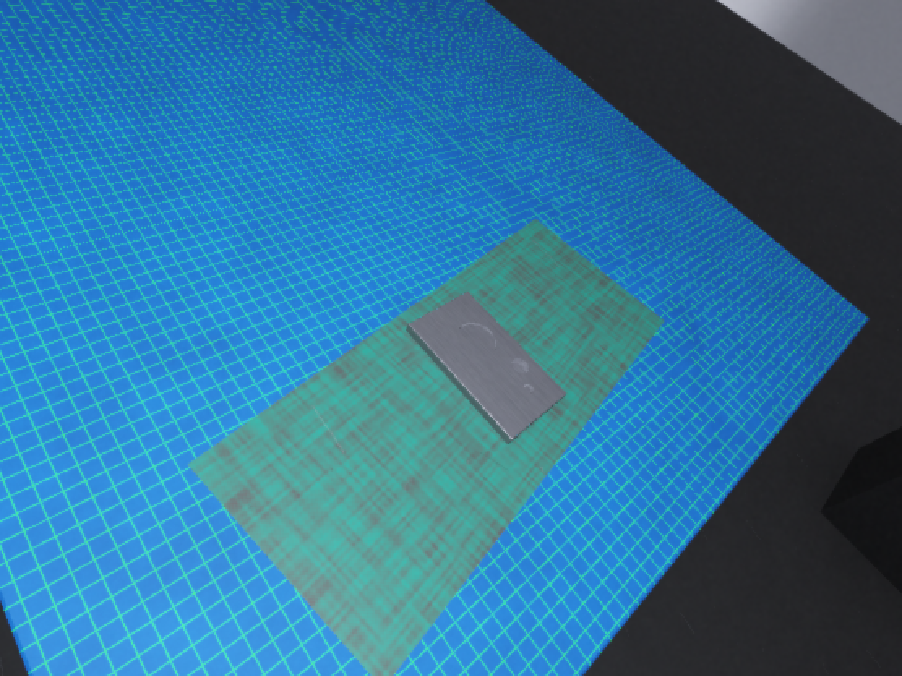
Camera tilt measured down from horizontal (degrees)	50
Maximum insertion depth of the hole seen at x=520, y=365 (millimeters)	9
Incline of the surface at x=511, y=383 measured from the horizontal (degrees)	0
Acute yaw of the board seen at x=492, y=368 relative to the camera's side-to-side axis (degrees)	47
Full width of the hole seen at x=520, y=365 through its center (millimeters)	18
